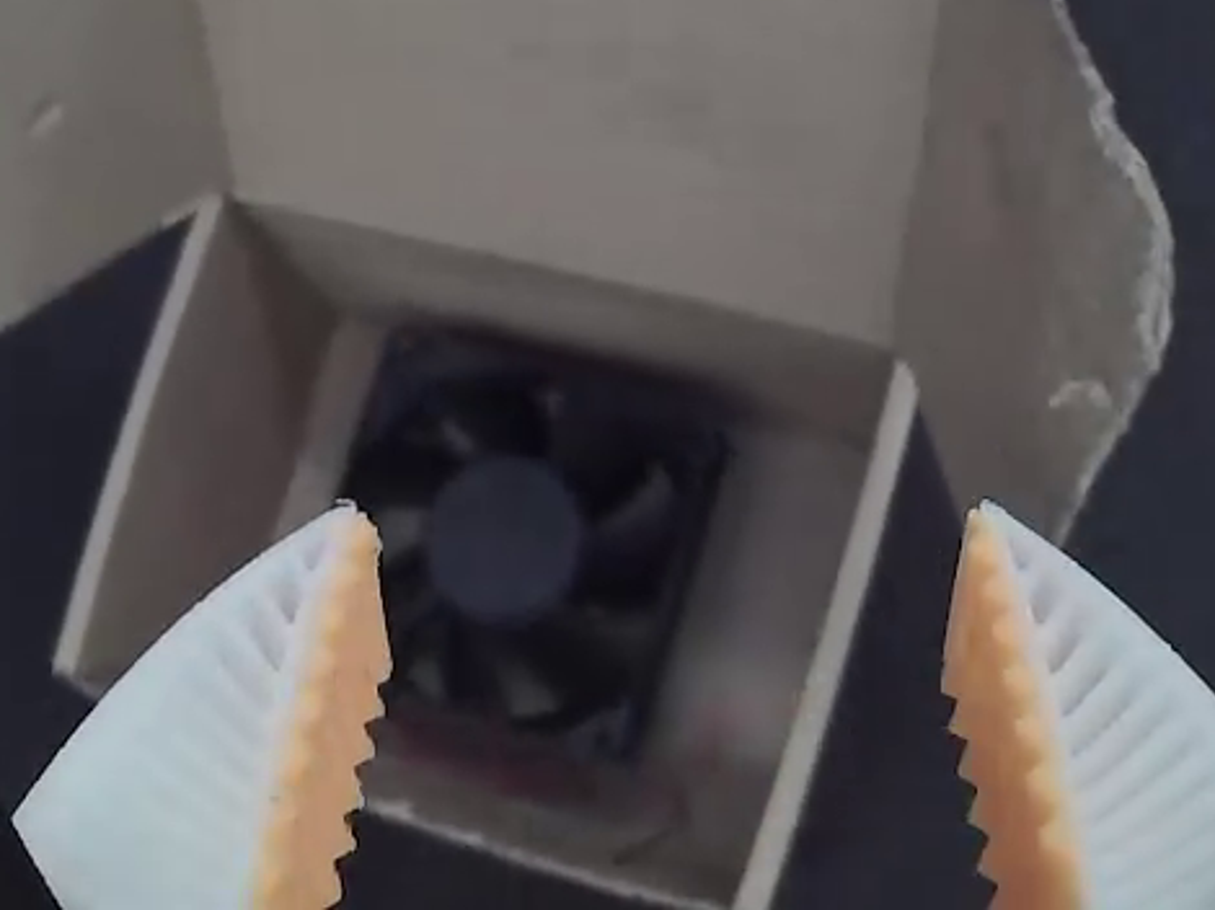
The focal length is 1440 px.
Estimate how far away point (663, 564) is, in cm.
36.3
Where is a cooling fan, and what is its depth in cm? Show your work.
Pixel: (515, 546)
Endpoints: (483, 728), (557, 360)
Size in the image = sqrt((557 - 483)^2 + (728 - 360)^2) = 375 px
True size ≈ 10.1 cm
Distance from the camera = focal length * true size / size in the image = 1440 * 10.1 / 375 = 38.8 cm
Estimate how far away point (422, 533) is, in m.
0.367
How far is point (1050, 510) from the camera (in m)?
0.219
